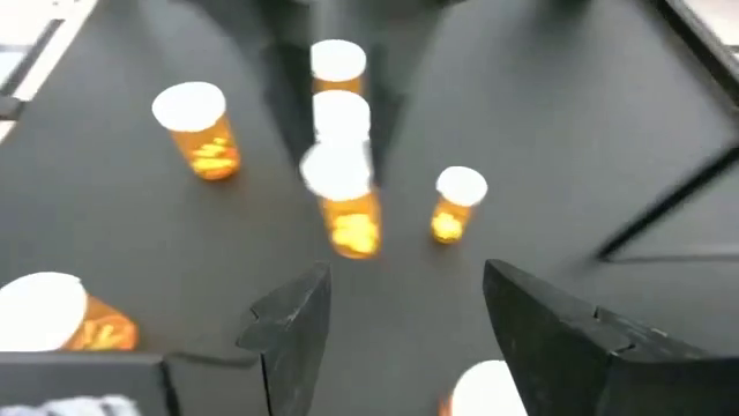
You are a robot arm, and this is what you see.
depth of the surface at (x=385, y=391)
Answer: It's 22.7 cm away.
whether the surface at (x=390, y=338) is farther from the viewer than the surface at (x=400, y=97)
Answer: Yes
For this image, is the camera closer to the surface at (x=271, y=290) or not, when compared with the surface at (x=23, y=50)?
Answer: Yes
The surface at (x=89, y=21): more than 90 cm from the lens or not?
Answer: No
